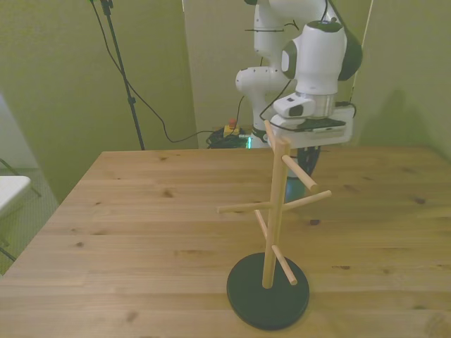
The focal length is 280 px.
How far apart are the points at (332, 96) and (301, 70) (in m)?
0.084
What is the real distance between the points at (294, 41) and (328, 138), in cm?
22.6
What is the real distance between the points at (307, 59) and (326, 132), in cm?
17.2
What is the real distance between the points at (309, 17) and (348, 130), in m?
0.320
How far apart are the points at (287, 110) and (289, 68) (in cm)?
10.4
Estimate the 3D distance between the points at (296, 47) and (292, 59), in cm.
2.5
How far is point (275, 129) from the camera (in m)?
0.598
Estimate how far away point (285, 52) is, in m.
0.615
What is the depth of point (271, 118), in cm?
62.0
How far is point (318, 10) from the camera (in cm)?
69.5
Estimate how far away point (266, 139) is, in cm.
64.1
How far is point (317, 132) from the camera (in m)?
0.629
